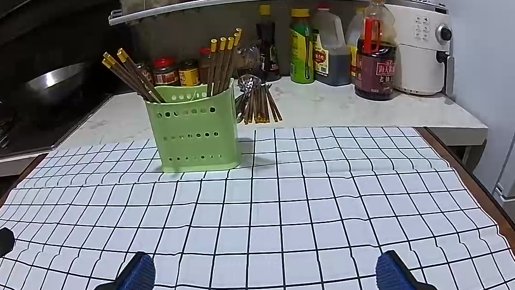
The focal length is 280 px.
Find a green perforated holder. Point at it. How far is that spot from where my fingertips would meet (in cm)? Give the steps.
Where the fingertips would meet: at (267, 254), depth ≈ 12.9 cm
Green perforated holder: at (195, 127), depth ≈ 42.7 cm
Forward = object depth - fingertip depth = 42.7 - 12.9 = 29.8 cm
Right of the fingertips ≈ -10.9 cm
Down from the fingertips ≈ -11.4 cm
Distance = sqrt(forward^2 + right^2 + down^2) = sqrt(29.8^2 + (-10.9)^2 + (-11.4)^2) = 33.7 cm
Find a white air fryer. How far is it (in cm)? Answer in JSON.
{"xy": [424, 61], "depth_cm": 67.3}
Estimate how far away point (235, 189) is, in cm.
42.2
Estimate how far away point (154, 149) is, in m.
0.550
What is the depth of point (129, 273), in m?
0.090
